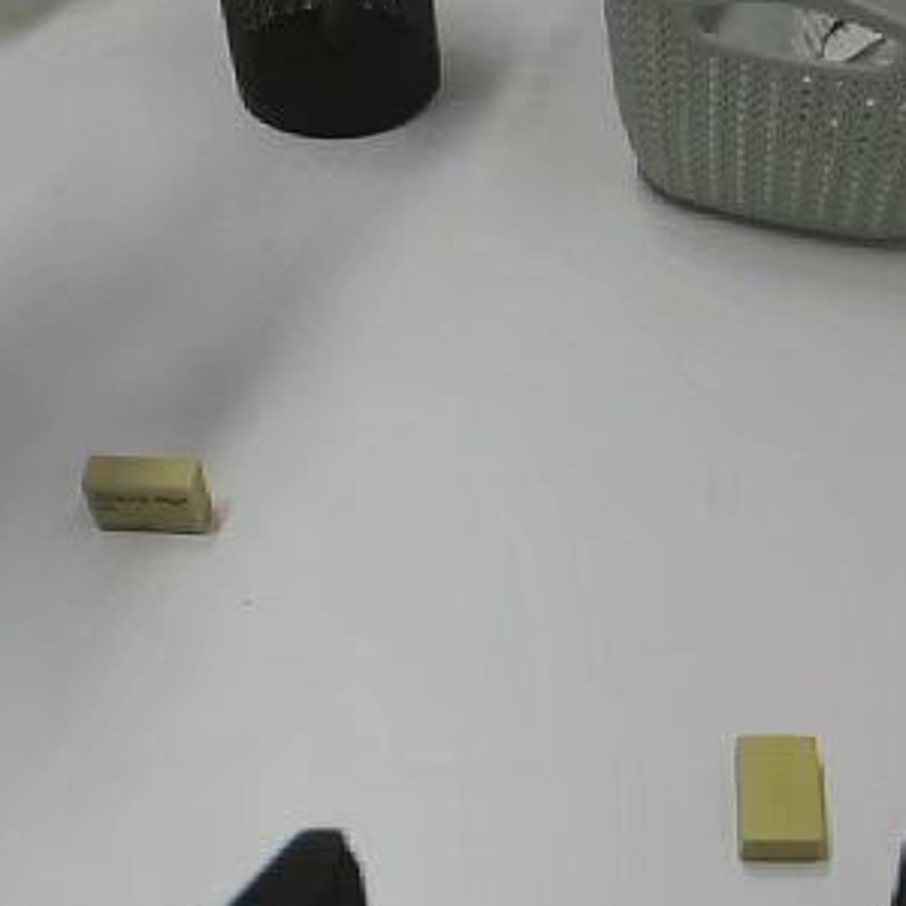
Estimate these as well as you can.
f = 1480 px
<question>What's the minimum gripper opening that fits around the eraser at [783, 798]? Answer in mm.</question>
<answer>22 mm</answer>
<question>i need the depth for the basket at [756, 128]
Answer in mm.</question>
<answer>494 mm</answer>
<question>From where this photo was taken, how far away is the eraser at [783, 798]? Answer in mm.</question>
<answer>377 mm</answer>
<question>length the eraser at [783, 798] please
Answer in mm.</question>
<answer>32 mm</answer>
